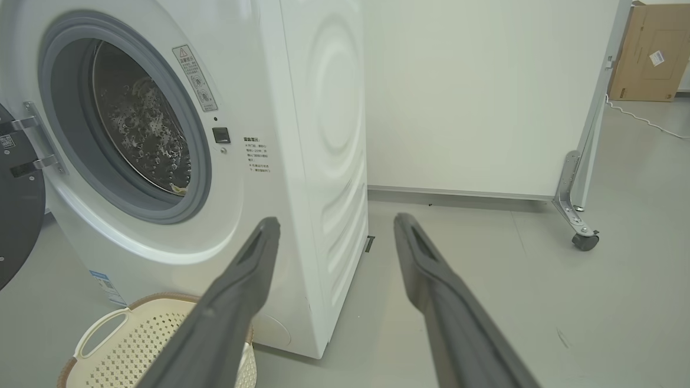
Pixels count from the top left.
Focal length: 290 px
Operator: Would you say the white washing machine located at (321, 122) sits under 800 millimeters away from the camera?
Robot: Yes.
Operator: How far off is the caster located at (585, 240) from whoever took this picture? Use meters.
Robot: 0.841 meters.
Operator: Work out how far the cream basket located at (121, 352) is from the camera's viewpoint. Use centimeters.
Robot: 54.3 centimeters.
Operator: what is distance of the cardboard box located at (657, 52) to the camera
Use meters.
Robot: 1.626 meters.
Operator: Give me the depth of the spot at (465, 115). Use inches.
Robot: 36.9 inches.
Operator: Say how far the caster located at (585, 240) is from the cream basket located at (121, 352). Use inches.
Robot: 46.4 inches.
